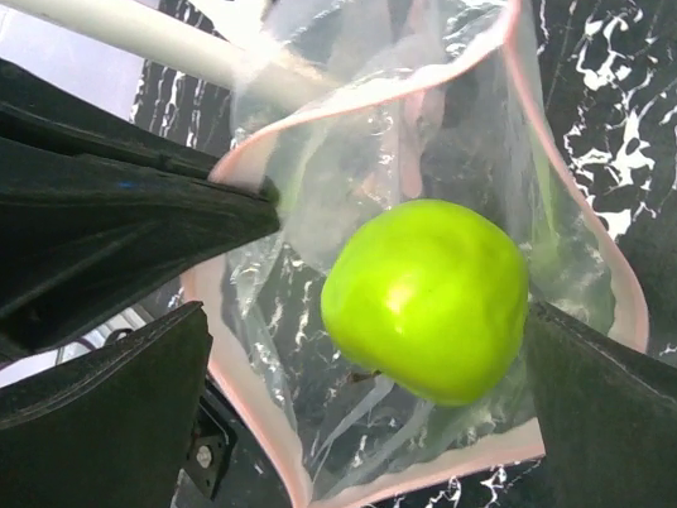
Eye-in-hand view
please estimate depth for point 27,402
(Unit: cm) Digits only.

8.3

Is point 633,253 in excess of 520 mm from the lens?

No.

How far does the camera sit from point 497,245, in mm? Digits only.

186

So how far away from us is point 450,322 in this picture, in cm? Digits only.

17.7

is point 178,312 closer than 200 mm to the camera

Yes.

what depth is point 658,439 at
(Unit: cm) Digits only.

7.6

